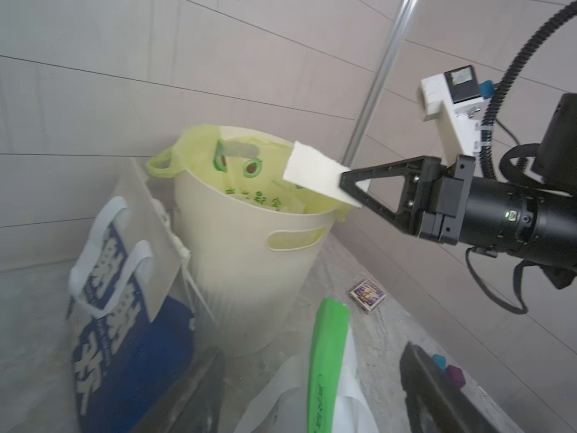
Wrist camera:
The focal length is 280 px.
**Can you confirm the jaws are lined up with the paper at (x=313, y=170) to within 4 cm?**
yes

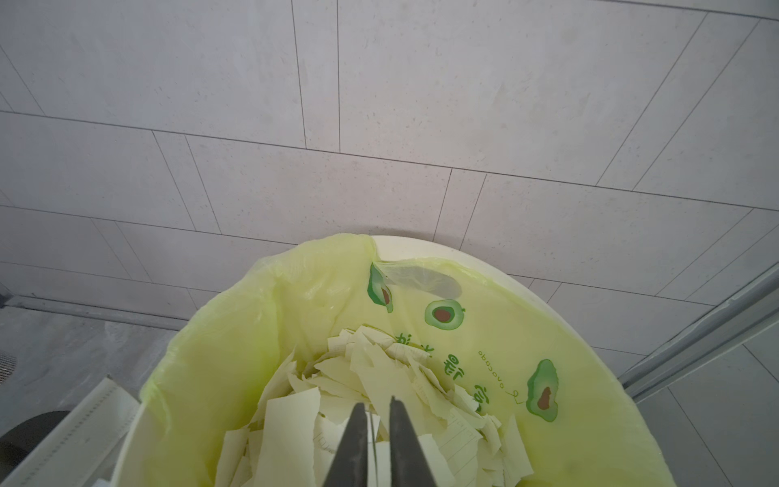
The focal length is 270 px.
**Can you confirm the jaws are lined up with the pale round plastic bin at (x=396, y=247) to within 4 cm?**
yes

